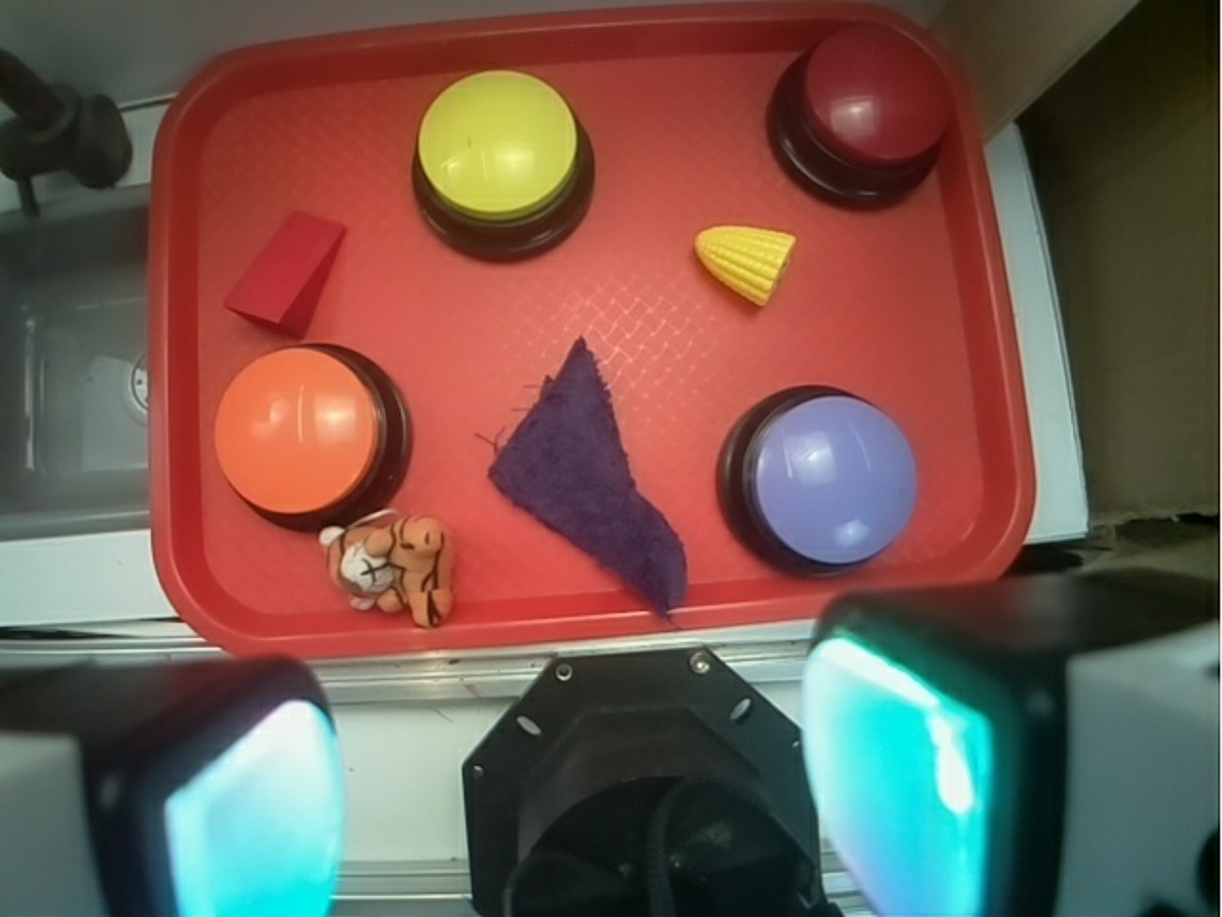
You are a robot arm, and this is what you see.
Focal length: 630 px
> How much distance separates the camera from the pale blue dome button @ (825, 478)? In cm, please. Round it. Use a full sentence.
The z-distance from the camera to the pale blue dome button @ (825, 478) is 27 cm.
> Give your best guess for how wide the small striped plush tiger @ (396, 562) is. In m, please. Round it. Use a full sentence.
Measured across, the small striped plush tiger @ (396, 562) comes to 0.06 m.
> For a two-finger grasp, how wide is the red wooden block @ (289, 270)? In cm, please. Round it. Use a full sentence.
The breadth of the red wooden block @ (289, 270) is about 4 cm.
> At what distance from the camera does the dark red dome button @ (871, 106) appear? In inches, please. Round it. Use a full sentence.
Relative to the camera, the dark red dome button @ (871, 106) sits at a depth of 11 in.
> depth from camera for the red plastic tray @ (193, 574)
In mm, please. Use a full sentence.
The distance from the camera to the red plastic tray @ (193, 574) is 301 mm.
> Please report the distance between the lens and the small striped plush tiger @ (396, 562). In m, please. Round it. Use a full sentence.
The small striped plush tiger @ (396, 562) sits 0.28 m from the camera.
